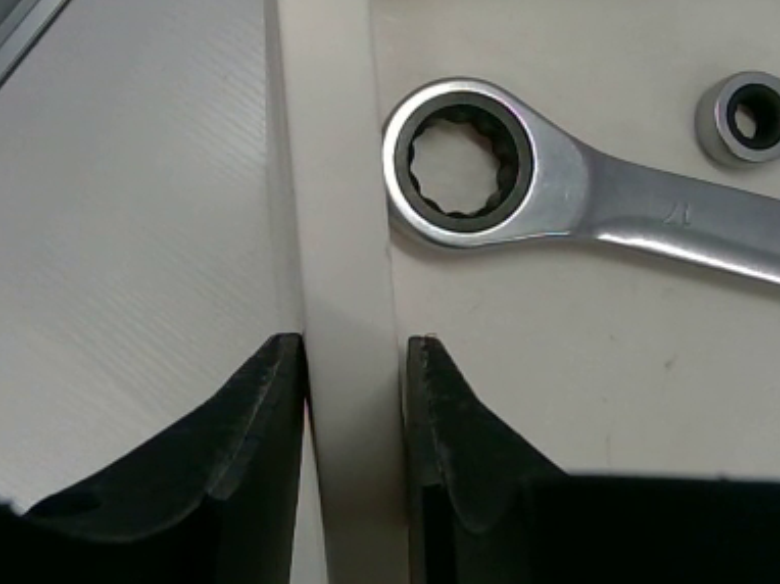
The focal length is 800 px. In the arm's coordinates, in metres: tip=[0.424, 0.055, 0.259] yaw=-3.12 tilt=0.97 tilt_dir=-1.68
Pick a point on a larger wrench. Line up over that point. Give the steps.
Larger wrench: at (564, 188)
Where the gripper would land: (352, 355)
Offset right in the image ≈ 0.040 m
Offset up in the image ≈ 0.031 m
Image right, in the arm's axes = (cos(yaw), sin(yaw)) = (cos(-3.12), sin(-3.12)) = (-1.000, -0.022)
Image up, in the arm's axes = (-sin(yaw), cos(yaw)) = (0.022, -1.000)
Move = offset right × image right + offset up × image up = 0.040 × (-1.000, -0.022) + 0.031 × (0.022, -1.000) = (-0.039, -0.032) m
Target = tip + move = (0.424, 0.055) + (-0.039, -0.032) = (0.385, 0.023) m
Length of the move = √((-0.039)² + (-0.032)²) = 0.050 m
Lined up before the move (within 0.02 m)? 0.050 ≥ 0.02, so no
